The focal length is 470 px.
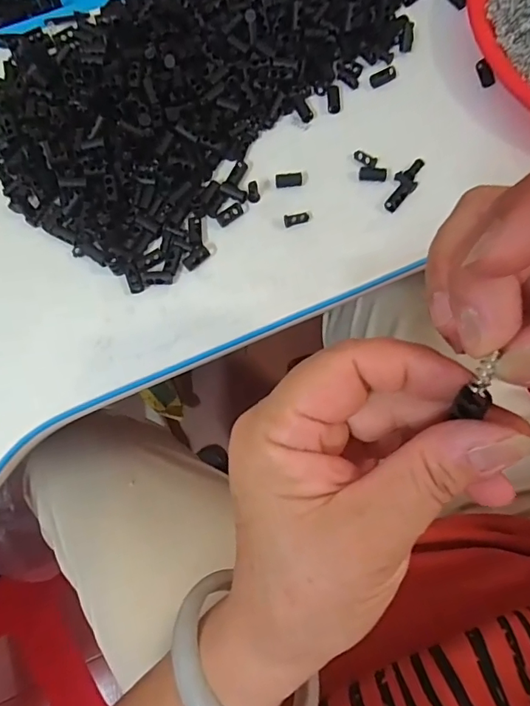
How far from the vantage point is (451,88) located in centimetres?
34.4

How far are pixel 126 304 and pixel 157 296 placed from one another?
0.069 feet

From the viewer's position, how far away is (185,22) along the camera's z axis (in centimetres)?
34.5

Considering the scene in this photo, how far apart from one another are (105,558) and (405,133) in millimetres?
416

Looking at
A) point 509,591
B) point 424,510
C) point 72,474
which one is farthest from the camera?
point 72,474

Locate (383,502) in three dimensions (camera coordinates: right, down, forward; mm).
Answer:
(34, 43, 134)

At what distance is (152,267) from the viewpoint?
0.30 metres

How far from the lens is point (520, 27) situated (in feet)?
1.10

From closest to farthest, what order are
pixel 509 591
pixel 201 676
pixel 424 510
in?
pixel 424 510
pixel 201 676
pixel 509 591

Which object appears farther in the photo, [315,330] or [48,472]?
[48,472]

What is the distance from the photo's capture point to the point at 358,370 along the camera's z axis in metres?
0.14

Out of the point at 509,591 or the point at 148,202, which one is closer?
the point at 509,591

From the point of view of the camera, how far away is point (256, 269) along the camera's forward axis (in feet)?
1.01

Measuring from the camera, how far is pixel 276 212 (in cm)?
31.8

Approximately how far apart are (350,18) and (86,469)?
417mm

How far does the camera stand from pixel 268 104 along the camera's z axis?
327mm

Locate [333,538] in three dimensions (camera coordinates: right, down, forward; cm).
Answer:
(2.0, 5.4, 13.6)

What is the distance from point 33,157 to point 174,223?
0.356 feet

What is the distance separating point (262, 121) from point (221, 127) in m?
0.03

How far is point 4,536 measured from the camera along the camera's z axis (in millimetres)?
632

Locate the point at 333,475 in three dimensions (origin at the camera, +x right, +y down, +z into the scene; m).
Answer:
(0.021, 0.038, 0.143)

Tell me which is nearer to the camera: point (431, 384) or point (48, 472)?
point (431, 384)
